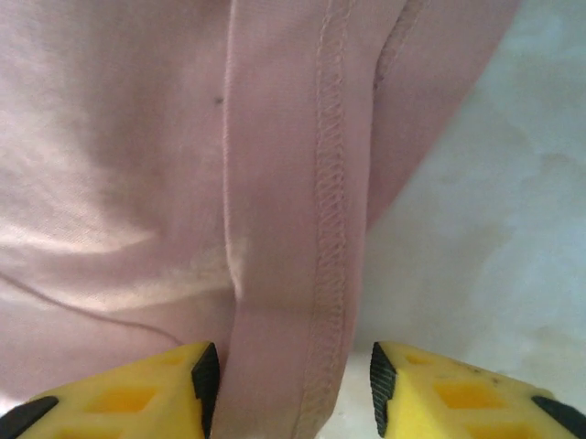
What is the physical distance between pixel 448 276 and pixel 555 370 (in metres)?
0.046

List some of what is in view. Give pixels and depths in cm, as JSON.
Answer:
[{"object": "shirt", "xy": [137, 165], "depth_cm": 9.5}]

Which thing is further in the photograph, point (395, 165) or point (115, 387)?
point (395, 165)

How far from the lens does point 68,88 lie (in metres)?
0.090

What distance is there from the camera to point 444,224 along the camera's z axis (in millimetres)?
97

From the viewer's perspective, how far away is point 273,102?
3.42 inches

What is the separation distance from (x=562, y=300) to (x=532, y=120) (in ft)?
0.170

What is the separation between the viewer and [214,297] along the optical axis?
3.92 inches

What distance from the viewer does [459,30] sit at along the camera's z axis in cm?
8.6

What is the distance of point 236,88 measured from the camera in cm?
8.7

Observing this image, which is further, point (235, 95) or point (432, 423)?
point (235, 95)

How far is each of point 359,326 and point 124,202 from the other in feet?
0.243

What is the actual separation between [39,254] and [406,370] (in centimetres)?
10.0

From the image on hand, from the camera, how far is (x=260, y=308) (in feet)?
0.293

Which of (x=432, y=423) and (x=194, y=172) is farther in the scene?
(x=194, y=172)

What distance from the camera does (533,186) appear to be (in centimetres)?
9.4

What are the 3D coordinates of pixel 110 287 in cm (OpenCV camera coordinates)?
(-5.1, 1.8, 9.9)

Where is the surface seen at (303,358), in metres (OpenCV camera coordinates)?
(0.002, 0.032, 0.086)
